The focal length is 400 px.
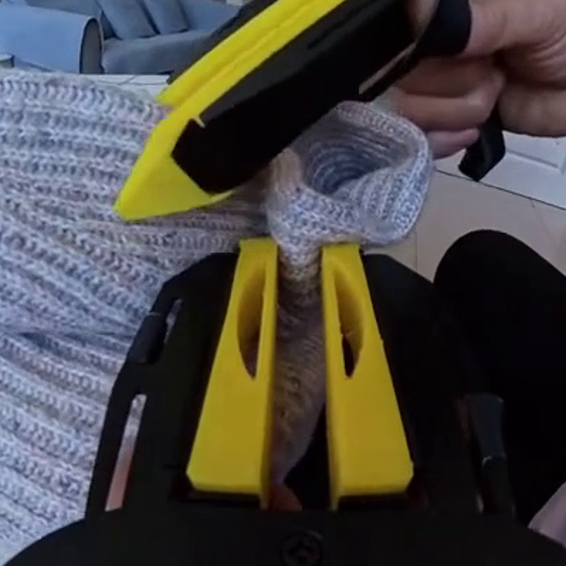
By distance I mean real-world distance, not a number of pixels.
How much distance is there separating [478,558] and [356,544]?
0.018 m

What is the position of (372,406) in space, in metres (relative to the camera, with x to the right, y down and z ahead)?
(0.017, 0.024, 0.075)

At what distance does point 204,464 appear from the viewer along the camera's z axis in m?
0.067

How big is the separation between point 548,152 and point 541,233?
0.504m

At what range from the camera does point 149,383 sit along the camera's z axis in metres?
0.079

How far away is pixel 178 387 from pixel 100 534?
0.033 meters

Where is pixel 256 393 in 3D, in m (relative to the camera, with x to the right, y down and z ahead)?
(-0.005, 0.022, 0.079)

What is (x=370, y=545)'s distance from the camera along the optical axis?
0.050 m

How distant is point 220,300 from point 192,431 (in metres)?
0.036

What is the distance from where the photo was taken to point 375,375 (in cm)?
8.1

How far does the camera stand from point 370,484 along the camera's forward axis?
6.4cm

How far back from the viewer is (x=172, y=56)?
2.327 m

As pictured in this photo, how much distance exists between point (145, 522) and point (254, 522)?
0.054 feet

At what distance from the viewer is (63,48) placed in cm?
162.5

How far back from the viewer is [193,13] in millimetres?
3048

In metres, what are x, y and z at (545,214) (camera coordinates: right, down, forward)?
(1.433, -0.345, 1.879)

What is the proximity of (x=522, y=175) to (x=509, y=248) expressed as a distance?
192.6 cm

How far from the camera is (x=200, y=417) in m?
0.074
